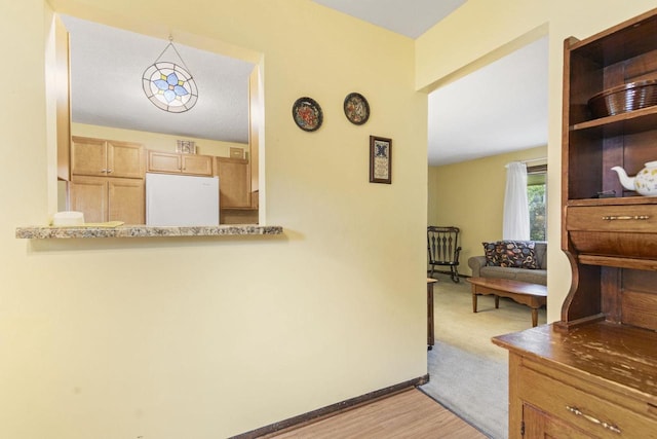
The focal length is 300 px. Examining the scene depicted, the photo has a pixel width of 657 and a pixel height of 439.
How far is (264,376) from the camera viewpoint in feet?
5.30

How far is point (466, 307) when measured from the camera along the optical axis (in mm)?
4027

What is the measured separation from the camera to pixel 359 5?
5.64ft

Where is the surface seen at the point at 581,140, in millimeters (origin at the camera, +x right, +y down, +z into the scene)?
(926, -289, 1093)

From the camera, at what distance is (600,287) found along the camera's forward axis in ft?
3.82

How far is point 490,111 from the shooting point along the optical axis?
3.21m

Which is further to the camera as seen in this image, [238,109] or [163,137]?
[163,137]

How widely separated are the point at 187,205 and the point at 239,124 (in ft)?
3.74

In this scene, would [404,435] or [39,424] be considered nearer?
[39,424]

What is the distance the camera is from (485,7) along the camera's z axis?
63.2 inches

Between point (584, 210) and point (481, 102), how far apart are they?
2.32 metres

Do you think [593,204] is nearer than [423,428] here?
Yes

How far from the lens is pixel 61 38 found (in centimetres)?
139

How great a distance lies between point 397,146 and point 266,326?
1400 millimetres

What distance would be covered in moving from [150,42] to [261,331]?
1.94 meters

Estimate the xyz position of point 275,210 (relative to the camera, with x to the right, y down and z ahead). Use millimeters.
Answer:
(-289, -51, 1633)

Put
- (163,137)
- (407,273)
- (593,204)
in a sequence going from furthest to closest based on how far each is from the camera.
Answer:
1. (163,137)
2. (407,273)
3. (593,204)

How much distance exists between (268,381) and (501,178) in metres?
5.28

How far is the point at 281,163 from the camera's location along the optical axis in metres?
1.65

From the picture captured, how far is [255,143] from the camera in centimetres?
184

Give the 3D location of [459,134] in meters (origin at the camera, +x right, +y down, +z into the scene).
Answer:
(1.79, -1.16, 4.08)

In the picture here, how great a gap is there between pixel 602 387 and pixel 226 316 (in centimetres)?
144

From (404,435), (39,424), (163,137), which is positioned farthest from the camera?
(163,137)
